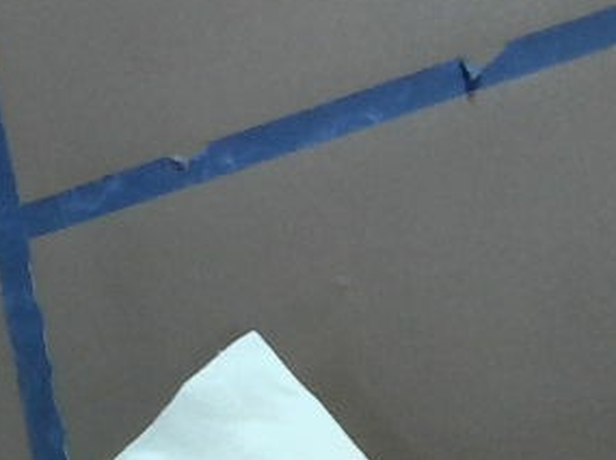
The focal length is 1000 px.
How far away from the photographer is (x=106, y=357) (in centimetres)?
24.7

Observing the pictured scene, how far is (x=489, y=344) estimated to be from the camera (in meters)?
0.235

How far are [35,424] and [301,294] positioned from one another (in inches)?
2.87

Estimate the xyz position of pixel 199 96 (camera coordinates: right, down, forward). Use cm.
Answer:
(-2.8, -3.5, 26.2)

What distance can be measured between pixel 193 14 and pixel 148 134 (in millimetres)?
37

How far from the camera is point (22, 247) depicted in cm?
25.7

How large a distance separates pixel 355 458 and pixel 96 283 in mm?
78

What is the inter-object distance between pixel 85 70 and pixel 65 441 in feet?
0.323

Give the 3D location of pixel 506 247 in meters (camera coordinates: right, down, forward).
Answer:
(0.046, 0.004, 0.241)

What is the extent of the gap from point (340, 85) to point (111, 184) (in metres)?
0.065

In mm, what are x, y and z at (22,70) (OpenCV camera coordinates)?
(-80, -44, 271)

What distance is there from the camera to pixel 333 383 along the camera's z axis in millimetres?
237

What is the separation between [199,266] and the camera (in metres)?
0.249

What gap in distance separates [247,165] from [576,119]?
0.263 ft

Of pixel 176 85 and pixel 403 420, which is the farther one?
pixel 176 85

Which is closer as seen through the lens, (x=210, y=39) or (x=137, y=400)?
(x=137, y=400)

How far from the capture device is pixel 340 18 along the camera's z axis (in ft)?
0.859

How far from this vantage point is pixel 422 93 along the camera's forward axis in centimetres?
25.4

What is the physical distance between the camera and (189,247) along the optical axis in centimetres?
25.1

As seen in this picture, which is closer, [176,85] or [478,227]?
[478,227]

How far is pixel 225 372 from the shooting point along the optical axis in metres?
0.234
